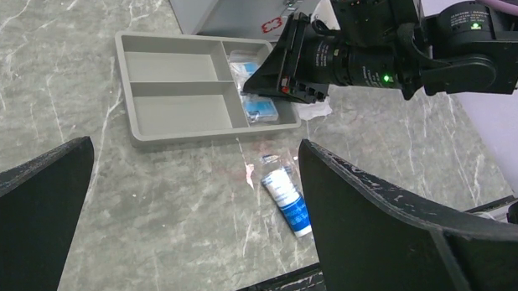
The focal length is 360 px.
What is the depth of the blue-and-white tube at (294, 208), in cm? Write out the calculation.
Real size: about 8.4 cm
Endpoints: (271, 172), (309, 232)
Size in pixels = sqrt((309 - 271)^2 + (232 - 172)^2) = 71 px
Depth = focal length * real size / size in pixels = 360 * 8.4 / 71 = 42.6 cm
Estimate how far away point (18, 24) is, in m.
0.419
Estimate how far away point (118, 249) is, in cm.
35.2
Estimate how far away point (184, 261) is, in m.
0.374
